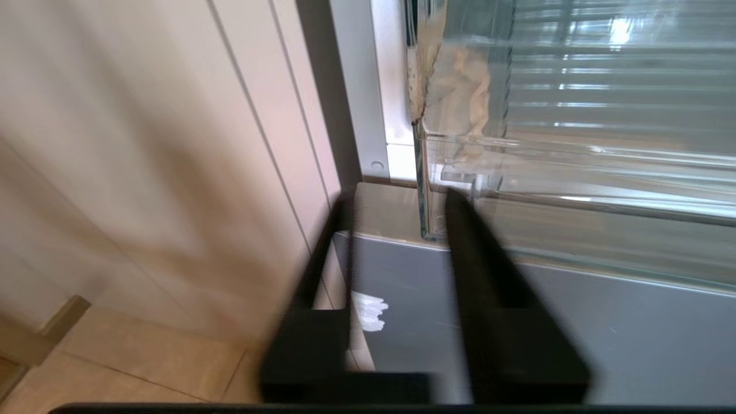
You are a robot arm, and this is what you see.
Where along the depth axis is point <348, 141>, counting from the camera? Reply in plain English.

Point <348, 141> is at a depth of 37.6 centimetres.

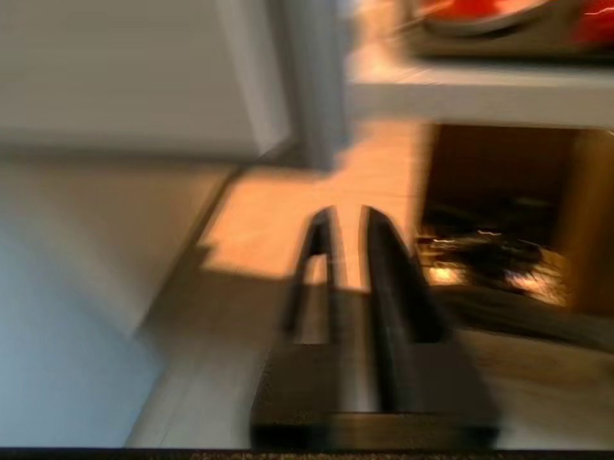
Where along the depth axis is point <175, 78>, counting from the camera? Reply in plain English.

Point <175, 78> is at a depth of 31.2 centimetres.

